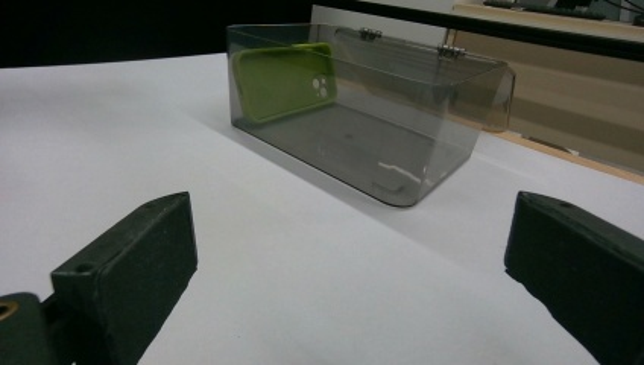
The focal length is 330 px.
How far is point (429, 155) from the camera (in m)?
0.236
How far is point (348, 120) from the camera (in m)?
0.253
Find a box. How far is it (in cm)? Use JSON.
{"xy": [374, 104], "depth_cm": 23.3}
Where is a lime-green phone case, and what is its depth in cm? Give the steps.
Position in the image: (284, 81)
Endpoints: (279, 47), (290, 113)
Apparent size = √((290 − 279)² + (113 − 47)²) = 67 px
Physical size ≈ 5.5 cm
Depth = focal length × physical size ÷ apparent size = 330 × 5.5 ÷ 67 = 27.1 cm
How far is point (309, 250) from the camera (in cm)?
20.9
